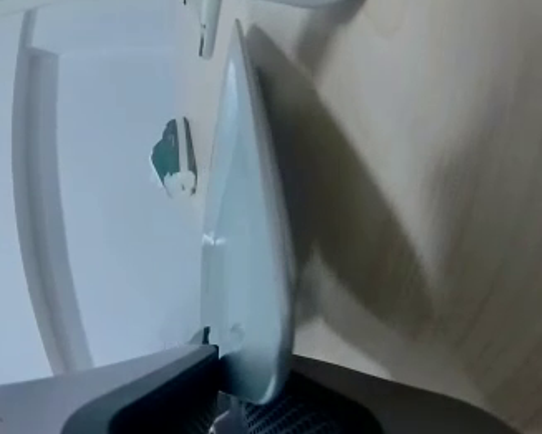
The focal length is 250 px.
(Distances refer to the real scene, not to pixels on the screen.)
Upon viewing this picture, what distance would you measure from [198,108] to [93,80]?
1.031 metres

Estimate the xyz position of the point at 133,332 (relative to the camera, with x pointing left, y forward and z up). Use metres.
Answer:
(0.678, 1.066, -0.580)

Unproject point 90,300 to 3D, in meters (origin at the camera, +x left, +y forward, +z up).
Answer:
(0.859, 0.981, -0.402)

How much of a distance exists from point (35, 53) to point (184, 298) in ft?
4.836

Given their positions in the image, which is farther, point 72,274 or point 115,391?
point 72,274

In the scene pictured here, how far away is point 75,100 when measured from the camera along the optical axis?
0.926m

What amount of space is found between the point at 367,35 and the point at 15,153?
1.306m

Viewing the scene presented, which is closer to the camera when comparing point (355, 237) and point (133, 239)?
point (355, 237)

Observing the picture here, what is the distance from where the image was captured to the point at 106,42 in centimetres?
92.6

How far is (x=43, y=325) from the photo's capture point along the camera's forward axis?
0.808m

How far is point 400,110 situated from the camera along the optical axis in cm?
7.6

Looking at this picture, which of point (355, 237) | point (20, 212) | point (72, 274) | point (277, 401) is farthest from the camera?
point (72, 274)

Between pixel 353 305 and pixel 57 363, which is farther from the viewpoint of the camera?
pixel 57 363

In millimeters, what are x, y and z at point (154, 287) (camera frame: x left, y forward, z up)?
(562, 1115, -346)

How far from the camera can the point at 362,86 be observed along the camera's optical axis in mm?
89

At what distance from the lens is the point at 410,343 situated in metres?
0.083

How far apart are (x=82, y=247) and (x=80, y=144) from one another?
48.8 cm

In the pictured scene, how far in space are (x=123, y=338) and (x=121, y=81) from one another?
4.232 feet

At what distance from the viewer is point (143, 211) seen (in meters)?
1.087

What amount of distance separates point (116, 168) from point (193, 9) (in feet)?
2.942

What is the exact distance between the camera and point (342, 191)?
0.362 ft

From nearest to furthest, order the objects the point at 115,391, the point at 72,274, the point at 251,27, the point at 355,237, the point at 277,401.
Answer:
the point at 115,391 < the point at 277,401 < the point at 355,237 < the point at 251,27 < the point at 72,274

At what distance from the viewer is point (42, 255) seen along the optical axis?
2.889 feet
